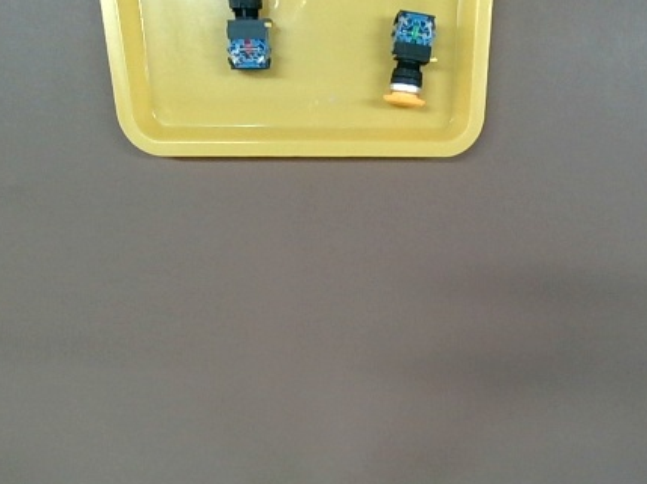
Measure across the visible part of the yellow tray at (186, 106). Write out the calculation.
Actual size ≈ 33.4 cm
Edges: (110, 60), (487, 60)
Size in pixels = 487 - 110 = 377 px
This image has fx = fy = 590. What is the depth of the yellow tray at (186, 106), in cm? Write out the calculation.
Distance from the camera = focal length × actual size / size in pixels = 590 × 33.4 / 377 = 52.3 cm
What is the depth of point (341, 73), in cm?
54.7
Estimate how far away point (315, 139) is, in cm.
55.0
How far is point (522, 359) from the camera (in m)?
0.67
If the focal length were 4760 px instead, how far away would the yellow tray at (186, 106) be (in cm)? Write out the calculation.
Distance from the camera = focal length × actual size / size in pixels = 4760 × 33.4 / 377 = 421.7 cm
